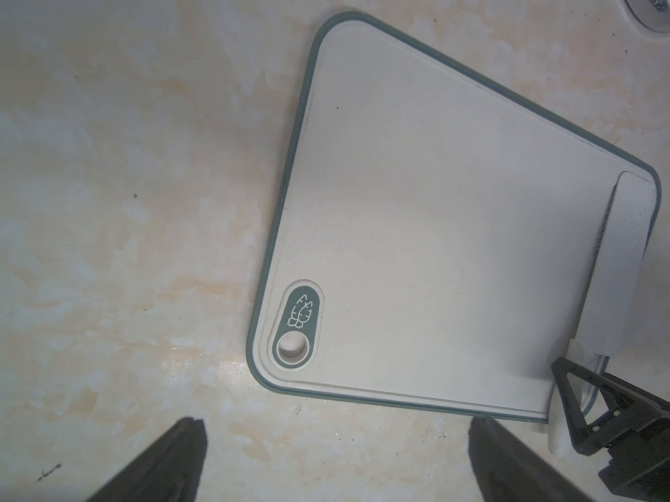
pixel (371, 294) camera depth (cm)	24.2
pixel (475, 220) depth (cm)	26.5
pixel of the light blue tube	Light blue tube not found.
